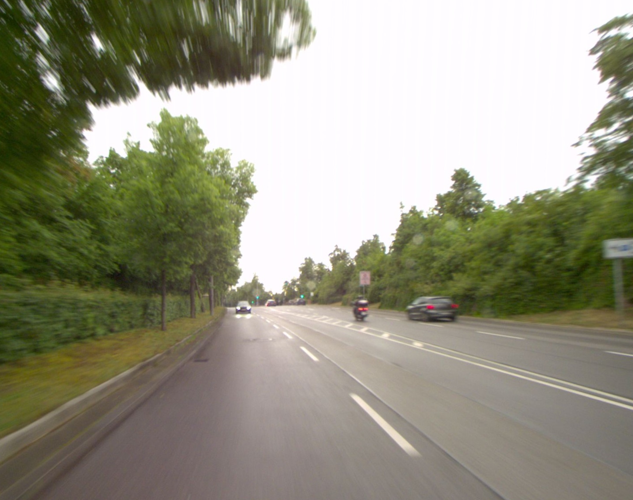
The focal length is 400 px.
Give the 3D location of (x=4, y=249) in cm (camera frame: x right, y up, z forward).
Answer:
(-783, 6, 913)

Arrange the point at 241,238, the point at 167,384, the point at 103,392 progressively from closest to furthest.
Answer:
the point at 103,392
the point at 167,384
the point at 241,238

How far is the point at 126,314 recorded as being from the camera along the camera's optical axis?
11.5 metres

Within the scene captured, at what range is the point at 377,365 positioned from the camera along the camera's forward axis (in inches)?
386

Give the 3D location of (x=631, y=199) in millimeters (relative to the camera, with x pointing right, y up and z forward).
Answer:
(11666, 1709, 17589)

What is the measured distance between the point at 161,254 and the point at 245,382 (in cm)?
785

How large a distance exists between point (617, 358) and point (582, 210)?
13753mm

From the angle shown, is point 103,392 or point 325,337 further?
point 325,337

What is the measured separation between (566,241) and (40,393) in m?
24.5

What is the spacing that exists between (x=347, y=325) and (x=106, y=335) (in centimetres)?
1505

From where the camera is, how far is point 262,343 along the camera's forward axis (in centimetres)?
1491

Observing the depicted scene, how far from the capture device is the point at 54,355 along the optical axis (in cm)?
702

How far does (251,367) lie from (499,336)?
10.1 metres

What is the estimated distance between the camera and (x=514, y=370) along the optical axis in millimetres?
9155

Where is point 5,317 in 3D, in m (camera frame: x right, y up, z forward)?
(-4.85, -1.02, 5.57)

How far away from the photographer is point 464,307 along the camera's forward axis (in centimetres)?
2098

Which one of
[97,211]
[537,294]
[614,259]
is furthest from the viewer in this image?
[537,294]

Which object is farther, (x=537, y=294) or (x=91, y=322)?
(x=537, y=294)

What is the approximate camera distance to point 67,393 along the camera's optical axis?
5214mm

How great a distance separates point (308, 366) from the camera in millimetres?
9759

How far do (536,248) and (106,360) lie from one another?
20790 mm

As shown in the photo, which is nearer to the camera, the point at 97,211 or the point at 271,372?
the point at 271,372

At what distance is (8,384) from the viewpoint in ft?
16.9
